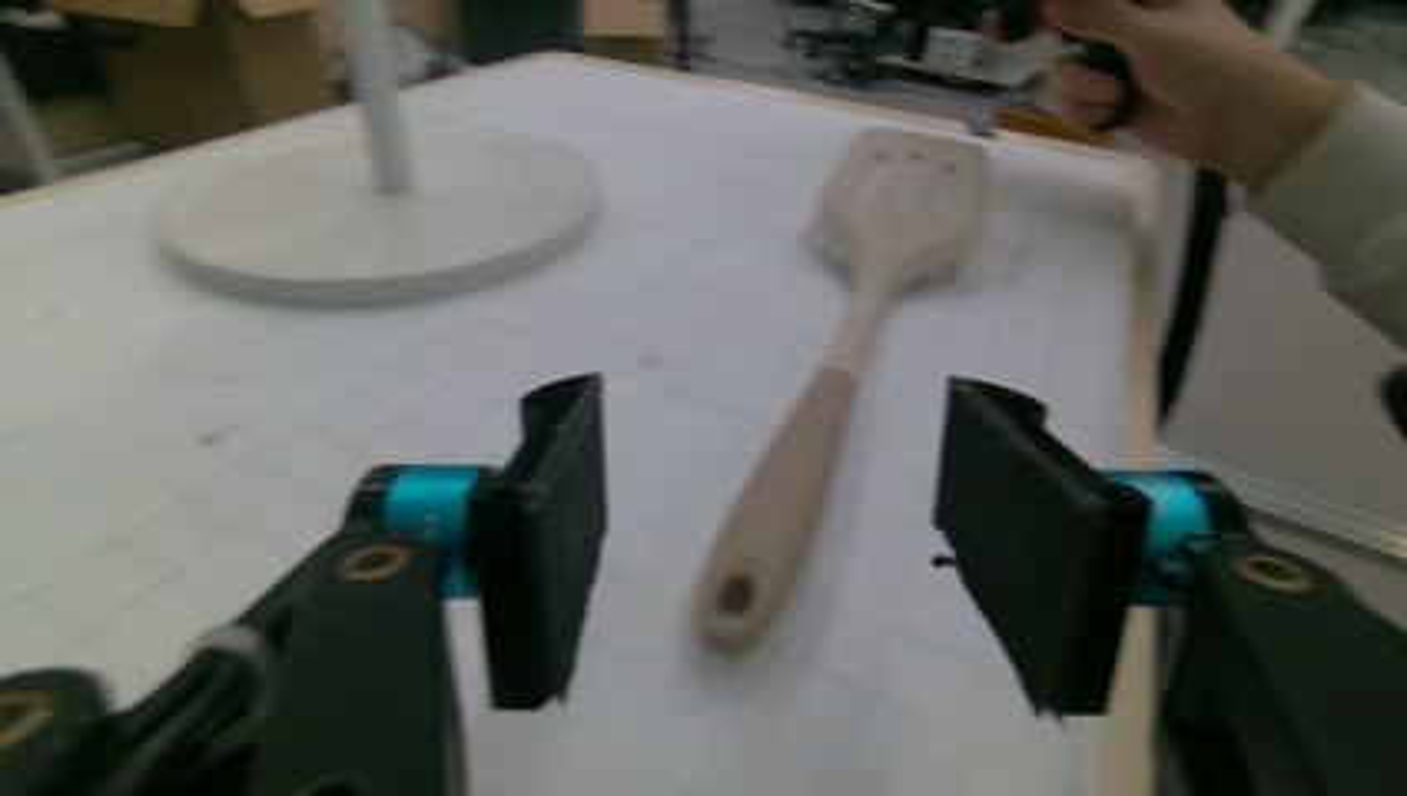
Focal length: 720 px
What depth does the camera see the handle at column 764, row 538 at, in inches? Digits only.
7.3
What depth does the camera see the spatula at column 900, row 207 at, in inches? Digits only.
13.7
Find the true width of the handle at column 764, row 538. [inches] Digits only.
0.8
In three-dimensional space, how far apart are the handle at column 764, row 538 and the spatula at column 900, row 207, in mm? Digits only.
222
